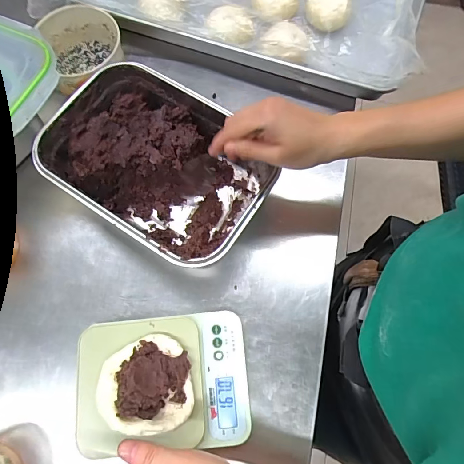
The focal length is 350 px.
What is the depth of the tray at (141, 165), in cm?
47.4
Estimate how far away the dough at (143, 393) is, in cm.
37.1
